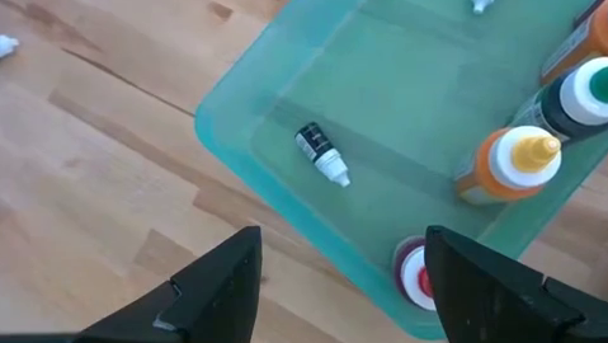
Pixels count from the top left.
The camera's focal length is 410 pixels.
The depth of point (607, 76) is 17.0 cm.
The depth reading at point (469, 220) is 27.0 cm.
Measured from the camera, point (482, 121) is 27.6 cm away.
